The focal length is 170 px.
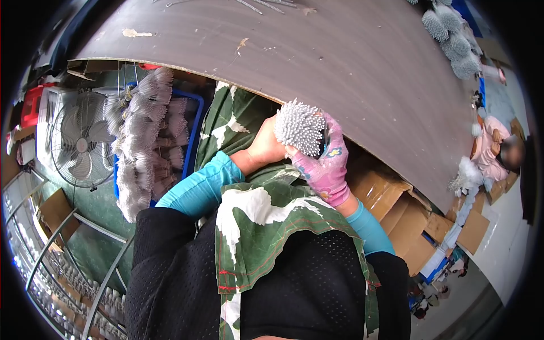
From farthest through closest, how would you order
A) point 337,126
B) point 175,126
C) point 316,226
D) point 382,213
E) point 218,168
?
point 175,126 > point 382,213 > point 218,168 > point 337,126 > point 316,226

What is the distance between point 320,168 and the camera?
251 millimetres

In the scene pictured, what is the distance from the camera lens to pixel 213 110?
0.348m

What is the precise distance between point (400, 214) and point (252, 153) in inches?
29.75

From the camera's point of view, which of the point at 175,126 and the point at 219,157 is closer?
the point at 219,157

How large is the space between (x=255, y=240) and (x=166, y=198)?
0.587 feet

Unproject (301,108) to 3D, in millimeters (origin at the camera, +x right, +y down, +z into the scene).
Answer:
(47, -105, 238)

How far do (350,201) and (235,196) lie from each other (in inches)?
7.45

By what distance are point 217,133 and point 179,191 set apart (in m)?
0.149

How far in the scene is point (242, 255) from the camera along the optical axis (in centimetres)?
16.9

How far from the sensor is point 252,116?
0.350 meters

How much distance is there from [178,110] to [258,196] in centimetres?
57.4

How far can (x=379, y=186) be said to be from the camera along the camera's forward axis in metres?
0.460

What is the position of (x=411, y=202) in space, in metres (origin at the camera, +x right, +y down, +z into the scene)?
(0.643, 0.101, 0.583)

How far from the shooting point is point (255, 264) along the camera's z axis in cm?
17.0

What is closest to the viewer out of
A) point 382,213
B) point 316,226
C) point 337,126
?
point 316,226

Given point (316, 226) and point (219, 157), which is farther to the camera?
point (219, 157)

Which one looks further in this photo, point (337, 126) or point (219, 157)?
point (219, 157)

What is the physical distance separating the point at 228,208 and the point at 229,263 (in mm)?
66

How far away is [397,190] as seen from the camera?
395mm

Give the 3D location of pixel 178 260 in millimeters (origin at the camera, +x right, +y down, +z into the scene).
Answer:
(-107, 96, 170)

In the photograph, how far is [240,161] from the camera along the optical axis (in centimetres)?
30.3

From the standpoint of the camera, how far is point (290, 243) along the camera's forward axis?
7.99 inches
